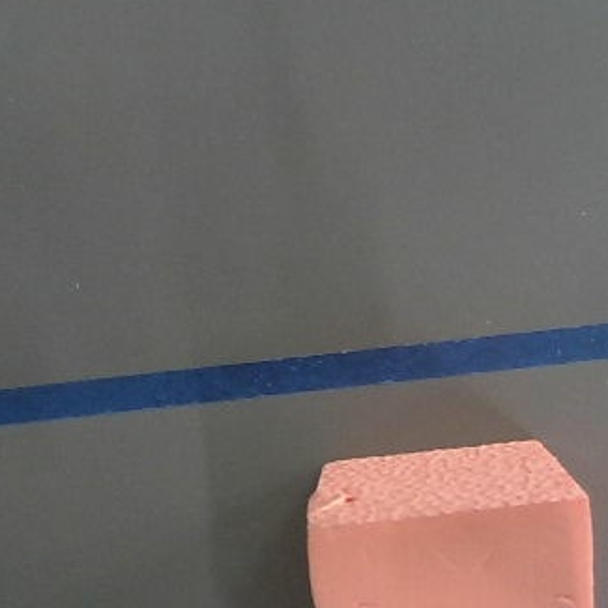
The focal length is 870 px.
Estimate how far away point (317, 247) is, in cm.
23.9
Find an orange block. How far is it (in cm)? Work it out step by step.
Location: (446, 554)
Opposite edges: (313, 591), (591, 575)
Size in pixels = sqrt((591 - 313)^2 + (591 - 575)^2) = 278 px
True size ≈ 5.9 cm
Distance from the camera = focal length * true size / size in pixels = 870 * 5.9 / 278 = 18.5 cm
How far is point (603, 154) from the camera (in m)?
0.242
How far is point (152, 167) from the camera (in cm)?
23.8
